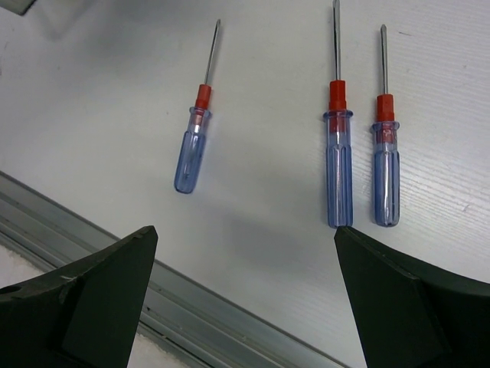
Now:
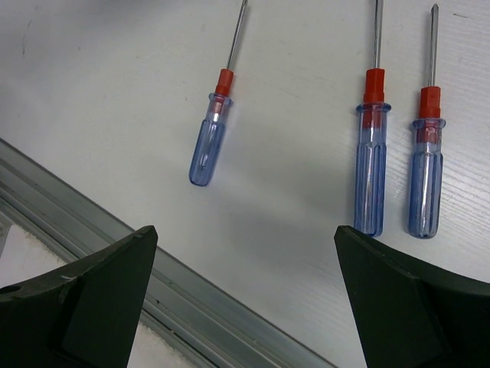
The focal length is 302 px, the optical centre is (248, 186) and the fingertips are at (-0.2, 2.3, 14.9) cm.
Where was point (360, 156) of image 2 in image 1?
[329, 158]
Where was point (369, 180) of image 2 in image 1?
[338, 178]
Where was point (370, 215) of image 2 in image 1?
[341, 209]
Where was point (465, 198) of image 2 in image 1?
[420, 189]
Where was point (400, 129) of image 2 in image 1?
[361, 132]
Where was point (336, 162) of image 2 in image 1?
[308, 164]
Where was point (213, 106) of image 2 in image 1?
[194, 119]
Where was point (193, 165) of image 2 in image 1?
[177, 174]
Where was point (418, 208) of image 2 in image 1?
[381, 200]
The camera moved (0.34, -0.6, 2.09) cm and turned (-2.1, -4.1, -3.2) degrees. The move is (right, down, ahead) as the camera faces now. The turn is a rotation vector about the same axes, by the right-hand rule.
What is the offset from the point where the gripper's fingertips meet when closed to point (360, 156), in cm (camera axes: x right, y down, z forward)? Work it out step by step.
Same point in image 1: (329, 158)
Lens distortion: small
With the camera's turn undone = (329, 158) rotated by (2.1, 4.1, 3.2) degrees = (355, 151)
Shift in x = 355 - 360 = -5 px, too small to triangulate
Depth ≈ 21.6 cm
Right of the camera = (x - centre x) · depth / focal length = (360 - 248) · 21.6 / 302 = 8.0 cm
Down from the camera = (y - centre y) · depth / focal length = (156 - 186) · 21.6 / 302 = -2.1 cm
From the fingertips = (right, down, depth) - fingertips = (8.0, -2.1, 21.6) - (-0.2, 2.3, 14.9) = (8.2, -4.4, 6.7) cm
Is that point where the fingertips would close? no
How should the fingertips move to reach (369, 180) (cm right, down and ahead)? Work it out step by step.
Same point in image 1: (338, 178)
Lens distortion: small
With the camera's turn undone = (338, 178) rotated by (2.1, 4.1, 3.2) degrees = (363, 172)
Shift in y = 172 - 180 = -8 px, too small to triangulate
Depth ≈ 21.2 cm
Right of the camera = (x - centre x) · depth / focal length = (369 - 248) · 21.2 / 302 = 8.5 cm
Down from the camera = (y - centre y) · depth / focal length = (180 - 186) · 21.2 / 302 = -0.4 cm
From the fingertips = (right, down, depth) - fingertips = (8.5, -0.4, 21.2) - (-0.2, 2.3, 14.9) = (8.7, -2.7, 6.3) cm
Is that point where the fingertips would close? no
